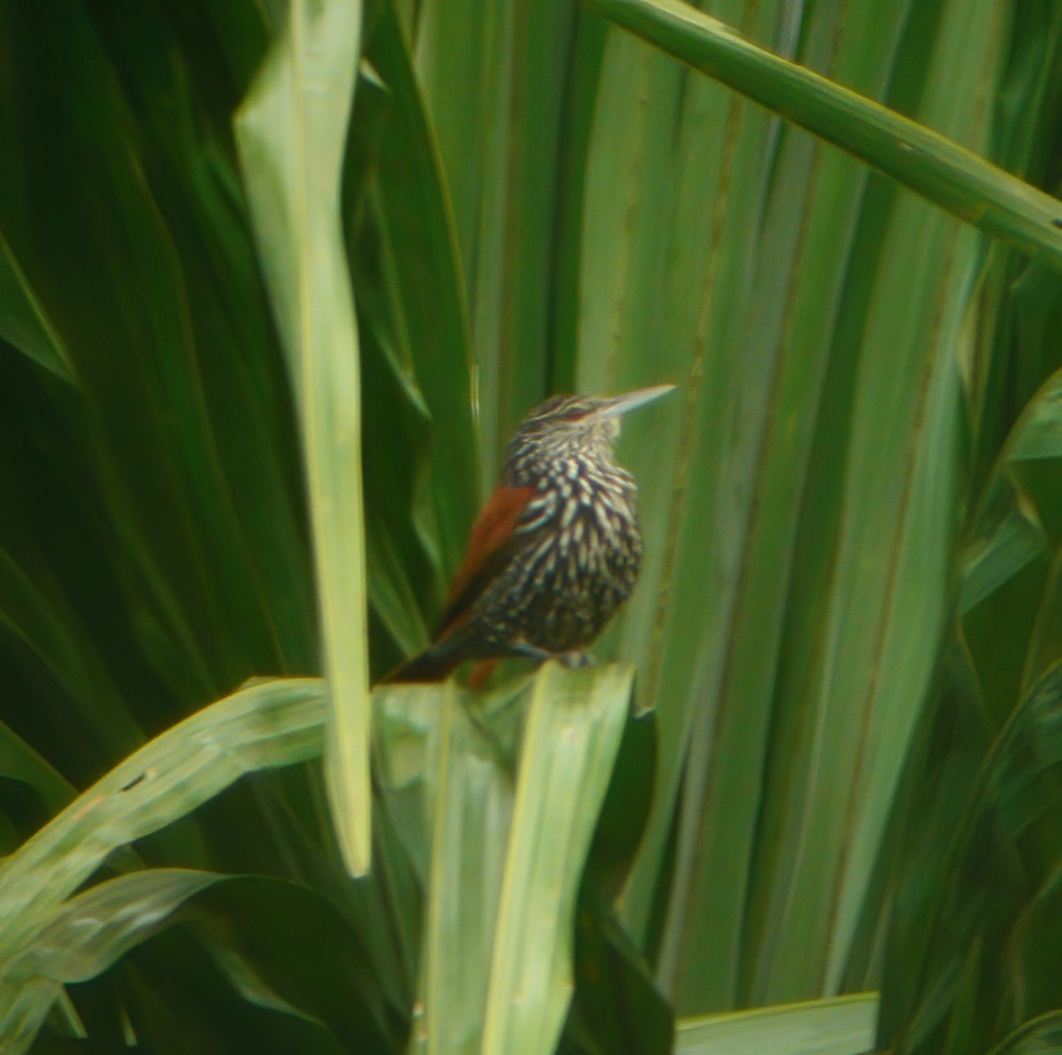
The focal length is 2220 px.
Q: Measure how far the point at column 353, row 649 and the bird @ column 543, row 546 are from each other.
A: 53.2 centimeters.
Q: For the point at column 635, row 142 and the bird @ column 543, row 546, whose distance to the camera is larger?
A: The bird @ column 543, row 546.
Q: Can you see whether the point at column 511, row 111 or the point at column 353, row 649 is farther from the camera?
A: The point at column 511, row 111.
